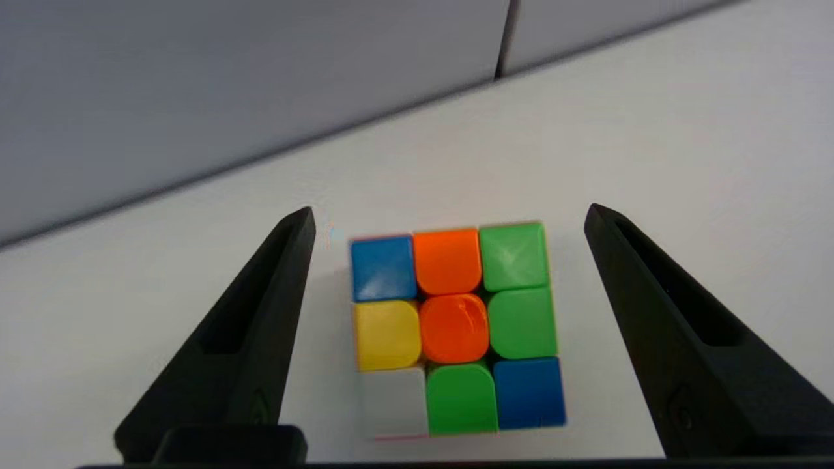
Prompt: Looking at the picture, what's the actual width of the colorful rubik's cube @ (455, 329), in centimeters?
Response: Approximately 5.5 cm

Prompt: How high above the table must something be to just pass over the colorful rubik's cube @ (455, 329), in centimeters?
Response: Approximately 6.7 cm

